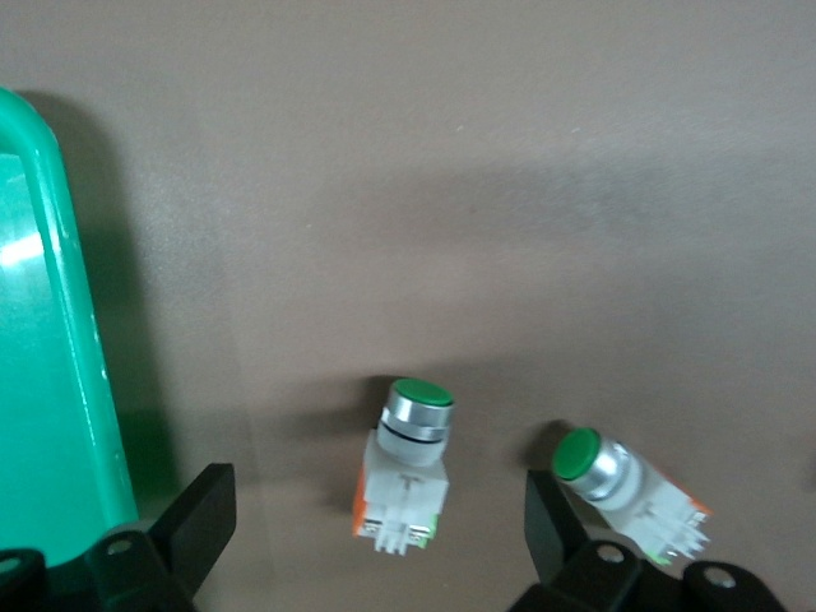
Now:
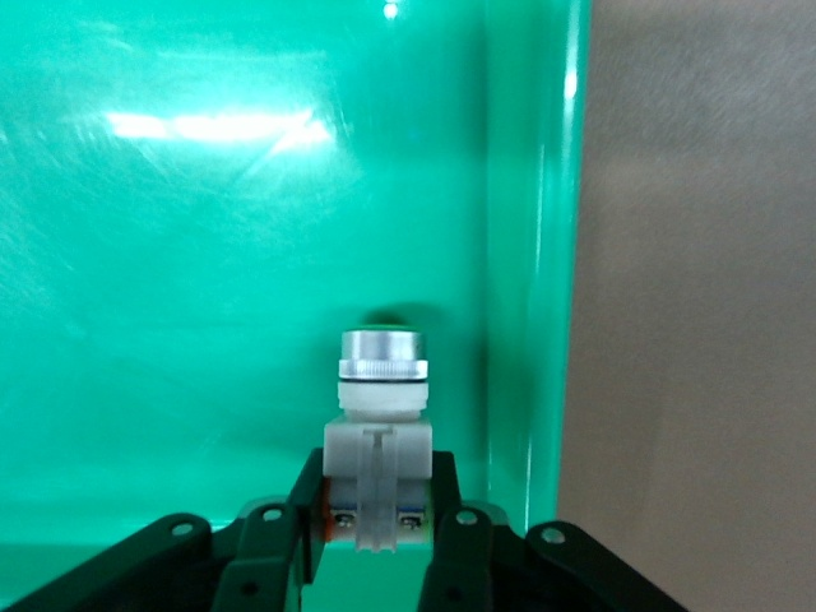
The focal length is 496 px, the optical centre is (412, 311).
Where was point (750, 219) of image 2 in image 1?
[272, 323]
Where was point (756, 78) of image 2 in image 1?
[242, 228]
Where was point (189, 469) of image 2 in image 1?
out of view
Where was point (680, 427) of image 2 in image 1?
[276, 490]
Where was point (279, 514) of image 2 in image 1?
on the gripper
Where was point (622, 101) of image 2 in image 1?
[154, 247]
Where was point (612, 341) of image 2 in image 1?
[198, 423]
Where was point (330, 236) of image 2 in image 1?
out of view
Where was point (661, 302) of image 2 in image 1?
[227, 389]
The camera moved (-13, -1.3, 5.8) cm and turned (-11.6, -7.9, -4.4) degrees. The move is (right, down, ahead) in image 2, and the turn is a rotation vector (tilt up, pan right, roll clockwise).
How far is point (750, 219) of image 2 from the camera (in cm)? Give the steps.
In image 1: (272, 323)
Lens distortion: small
Corrected for the turn = (272, 323) rotated by (11.6, 7.9, 4.4) degrees = (345, 215)
Parallax in x = 345 − 750 = -405 px
Pixels from centre = 345 − 412 = -67 px
Depth = (focal length × move right − pixels from centre × move ahead) / parallax = (496 × (-13) − (-67) × 5.8) / (-405) = (-6448 − (-388.6)) / (-405) = -6059.4 / (-405) = 15.0 cm
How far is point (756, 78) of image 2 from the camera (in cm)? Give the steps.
In image 1: (242, 228)
Lens distortion: small
Corrected for the turn = (242, 228) rotated by (11.6, 7.9, 4.4) degrees = (319, 114)
Parallax in x = 319 − 756 = -437 px
Pixels from centre = 319 − 412 = -93 px
Depth = (focal length × move right − pixels from centre × move ahead) / parallax = (496 × (-13) − (-93) × 5.8) / (-437) = (-6448 − (-539.4)) / (-437) = -5908.6 / (-437) = 13.5 cm
